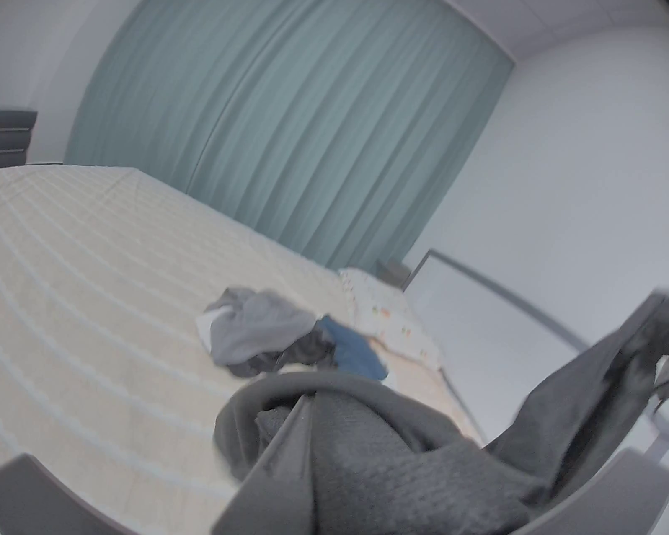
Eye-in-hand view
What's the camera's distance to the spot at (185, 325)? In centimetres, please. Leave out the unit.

36.8

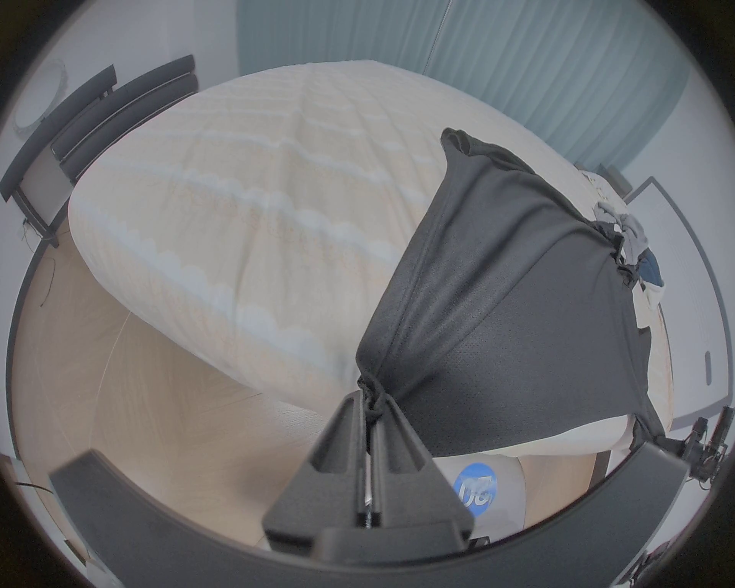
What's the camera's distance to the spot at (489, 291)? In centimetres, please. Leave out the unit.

12.8

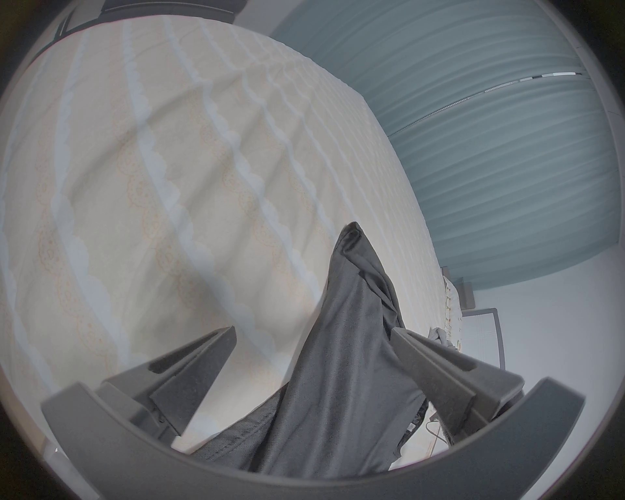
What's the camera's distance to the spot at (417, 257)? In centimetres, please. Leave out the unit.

54.6

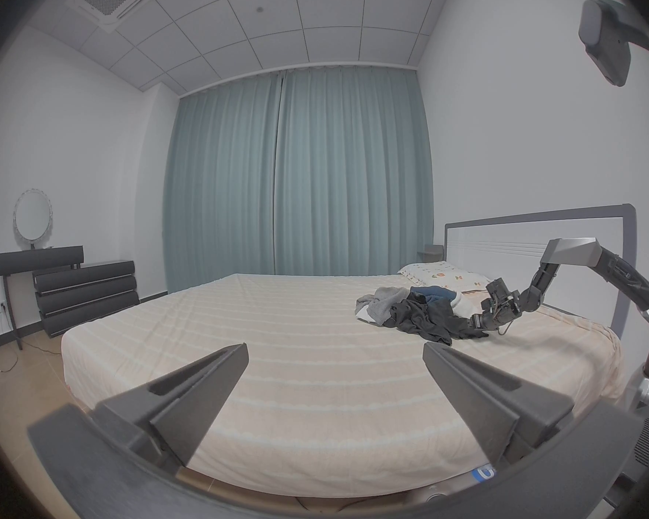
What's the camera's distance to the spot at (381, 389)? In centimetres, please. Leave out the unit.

35.8

